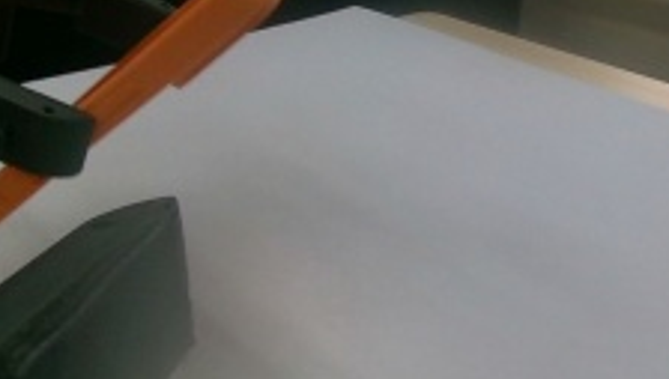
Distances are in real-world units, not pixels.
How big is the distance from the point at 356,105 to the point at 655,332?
270 mm

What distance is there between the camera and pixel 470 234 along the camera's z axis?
0.320 meters

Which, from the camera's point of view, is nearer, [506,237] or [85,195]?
[506,237]

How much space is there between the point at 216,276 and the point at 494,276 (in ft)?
0.417

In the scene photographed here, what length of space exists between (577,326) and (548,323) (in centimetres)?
1.2

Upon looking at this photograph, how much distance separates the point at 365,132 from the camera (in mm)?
426

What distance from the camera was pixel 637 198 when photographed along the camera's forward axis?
336 millimetres

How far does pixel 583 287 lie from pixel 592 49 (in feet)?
4.910

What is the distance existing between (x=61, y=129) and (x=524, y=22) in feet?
5.609

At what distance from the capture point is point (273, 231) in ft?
1.104

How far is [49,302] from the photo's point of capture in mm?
68

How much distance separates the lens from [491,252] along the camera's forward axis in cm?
30.7

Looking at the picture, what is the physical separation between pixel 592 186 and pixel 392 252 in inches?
4.97

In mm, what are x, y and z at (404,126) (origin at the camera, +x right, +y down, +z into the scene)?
(48, -42, 431)

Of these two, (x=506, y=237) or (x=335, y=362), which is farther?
(x=506, y=237)

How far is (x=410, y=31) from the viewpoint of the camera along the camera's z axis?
1.994 ft

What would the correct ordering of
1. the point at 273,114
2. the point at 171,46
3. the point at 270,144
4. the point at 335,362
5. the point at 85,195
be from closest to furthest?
the point at 171,46, the point at 335,362, the point at 85,195, the point at 270,144, the point at 273,114

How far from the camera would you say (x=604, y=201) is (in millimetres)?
336

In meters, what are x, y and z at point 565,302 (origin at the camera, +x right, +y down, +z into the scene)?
(0.101, 0.049, 0.271)

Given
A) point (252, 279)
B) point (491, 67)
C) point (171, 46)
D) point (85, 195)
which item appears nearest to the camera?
point (171, 46)

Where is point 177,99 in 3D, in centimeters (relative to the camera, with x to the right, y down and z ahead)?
(-11.1, -6.5, 49.3)

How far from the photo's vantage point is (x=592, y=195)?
1.119 ft

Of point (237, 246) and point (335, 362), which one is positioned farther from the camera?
point (237, 246)
